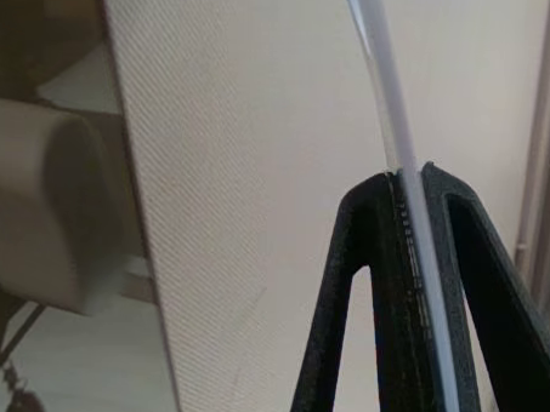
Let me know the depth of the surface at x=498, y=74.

76.3 cm.

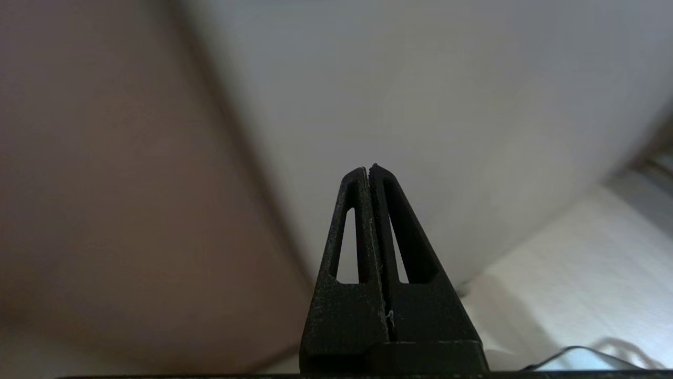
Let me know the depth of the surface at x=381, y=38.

25.7 cm.

